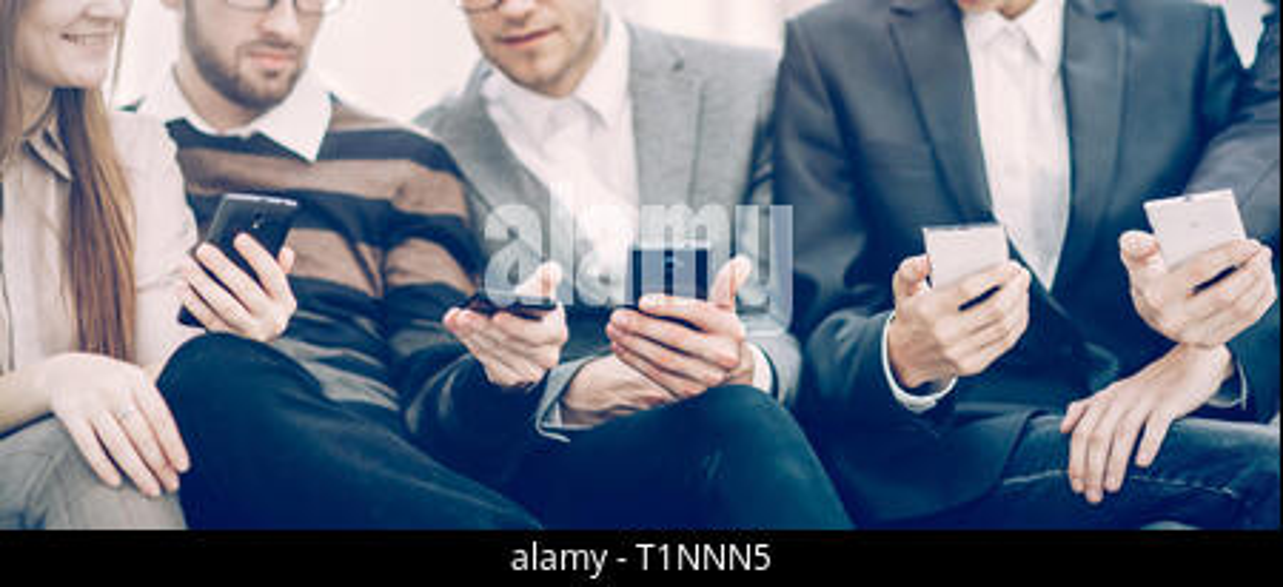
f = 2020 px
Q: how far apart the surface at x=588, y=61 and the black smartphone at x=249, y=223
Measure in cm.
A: 55 centimetres.
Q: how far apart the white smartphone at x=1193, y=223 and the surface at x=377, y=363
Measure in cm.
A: 98 centimetres.
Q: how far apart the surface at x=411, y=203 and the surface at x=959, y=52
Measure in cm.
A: 71 centimetres.
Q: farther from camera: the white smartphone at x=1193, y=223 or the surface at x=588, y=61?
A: The surface at x=588, y=61.
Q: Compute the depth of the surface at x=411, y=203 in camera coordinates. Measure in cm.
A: 254 centimetres.
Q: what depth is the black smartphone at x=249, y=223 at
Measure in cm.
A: 230 centimetres.
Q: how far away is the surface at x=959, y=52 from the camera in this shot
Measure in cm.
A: 252 centimetres.
